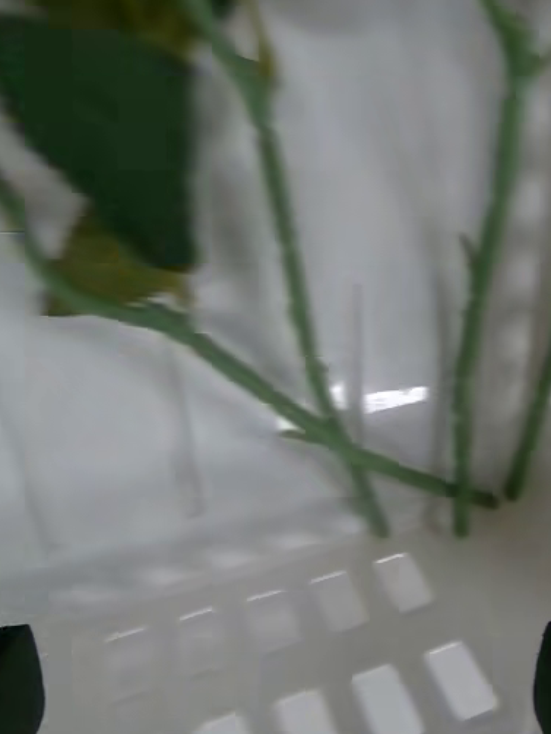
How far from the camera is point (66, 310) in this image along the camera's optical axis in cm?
15.3

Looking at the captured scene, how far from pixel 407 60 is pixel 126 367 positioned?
0.115m

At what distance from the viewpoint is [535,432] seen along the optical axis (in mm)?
209

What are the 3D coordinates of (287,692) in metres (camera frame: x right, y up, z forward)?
(0.004, -0.102, 0.180)

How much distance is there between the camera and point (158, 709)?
0.583 ft

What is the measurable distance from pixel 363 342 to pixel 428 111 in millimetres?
70

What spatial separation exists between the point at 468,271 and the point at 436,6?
75 millimetres

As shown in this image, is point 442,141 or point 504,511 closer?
point 442,141

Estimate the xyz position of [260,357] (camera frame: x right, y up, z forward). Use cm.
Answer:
(-0.5, 0.3, 17.7)

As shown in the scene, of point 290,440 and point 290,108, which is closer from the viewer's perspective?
point 290,108

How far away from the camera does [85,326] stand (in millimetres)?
159

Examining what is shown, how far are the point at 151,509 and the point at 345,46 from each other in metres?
0.150

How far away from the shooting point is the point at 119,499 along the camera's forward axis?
0.610ft

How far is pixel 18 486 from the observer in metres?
0.174

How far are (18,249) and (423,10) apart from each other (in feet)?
0.399

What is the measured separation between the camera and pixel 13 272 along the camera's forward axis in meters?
0.148

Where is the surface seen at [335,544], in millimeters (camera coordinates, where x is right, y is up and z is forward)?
(23, -68, 220)

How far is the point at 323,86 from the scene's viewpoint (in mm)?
149

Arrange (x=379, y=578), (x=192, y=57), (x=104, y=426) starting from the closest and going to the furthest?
(x=192, y=57), (x=104, y=426), (x=379, y=578)

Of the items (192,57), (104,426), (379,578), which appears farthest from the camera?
(379,578)

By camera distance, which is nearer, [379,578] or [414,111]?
[414,111]

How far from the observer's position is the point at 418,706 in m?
0.172

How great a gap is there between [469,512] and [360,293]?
0.106 m
